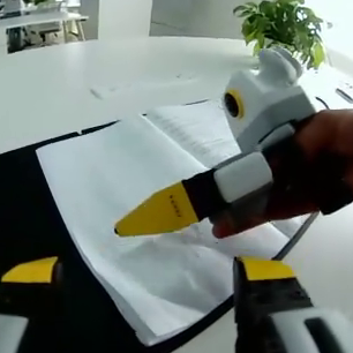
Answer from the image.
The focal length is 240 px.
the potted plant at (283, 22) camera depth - 69.2 centimeters
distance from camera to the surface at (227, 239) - 24.3 centimeters
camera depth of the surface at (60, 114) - 39.0 centimeters
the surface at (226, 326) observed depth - 17.9 centimeters
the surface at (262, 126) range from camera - 17.8 centimeters
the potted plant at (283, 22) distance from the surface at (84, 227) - 90.0 centimeters
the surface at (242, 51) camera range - 108.0 centimeters
